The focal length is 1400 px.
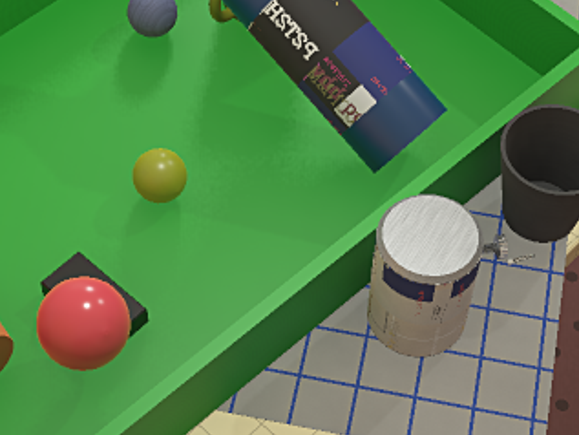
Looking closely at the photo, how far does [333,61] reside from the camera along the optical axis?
1063 mm

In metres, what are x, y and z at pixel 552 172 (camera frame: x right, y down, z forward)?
(0.208, -0.035, 1.112)

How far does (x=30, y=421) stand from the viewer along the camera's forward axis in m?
0.997

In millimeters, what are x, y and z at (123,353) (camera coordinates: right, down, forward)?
(-122, 100, 1029)

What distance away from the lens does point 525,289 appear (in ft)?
3.506

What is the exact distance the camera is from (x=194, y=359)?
946mm

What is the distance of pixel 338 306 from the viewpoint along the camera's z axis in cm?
105.4

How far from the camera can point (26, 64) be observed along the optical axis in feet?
3.882

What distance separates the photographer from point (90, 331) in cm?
95.4

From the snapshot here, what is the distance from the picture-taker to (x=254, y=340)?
0.978 metres
